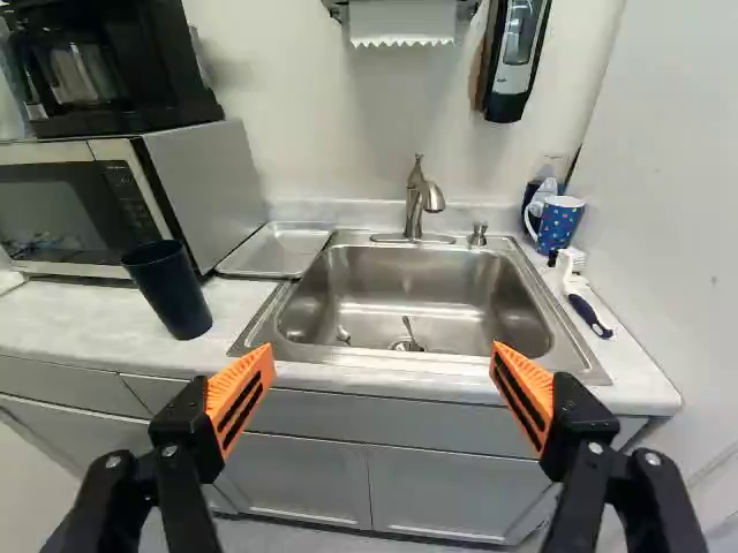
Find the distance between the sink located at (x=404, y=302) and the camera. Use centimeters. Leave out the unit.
81.9
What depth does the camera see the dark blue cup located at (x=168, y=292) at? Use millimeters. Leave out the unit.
417
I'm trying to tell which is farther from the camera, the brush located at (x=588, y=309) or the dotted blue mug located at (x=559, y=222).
dotted blue mug
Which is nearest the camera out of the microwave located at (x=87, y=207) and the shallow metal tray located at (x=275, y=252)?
microwave
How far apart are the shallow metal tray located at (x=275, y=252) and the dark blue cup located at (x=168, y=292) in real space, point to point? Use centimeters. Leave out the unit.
34.5
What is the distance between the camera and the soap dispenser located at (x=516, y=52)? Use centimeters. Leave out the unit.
53.8
